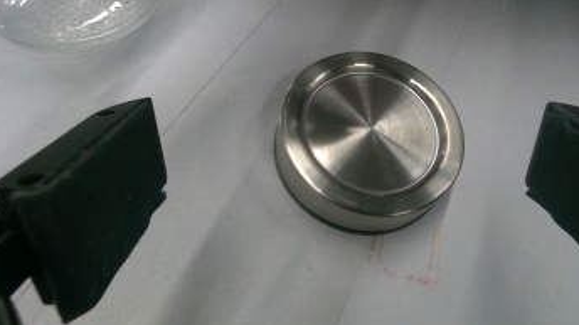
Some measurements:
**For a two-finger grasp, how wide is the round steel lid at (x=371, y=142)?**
It measures about 7.1 cm.

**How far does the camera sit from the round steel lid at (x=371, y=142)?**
It's 13.6 cm away.

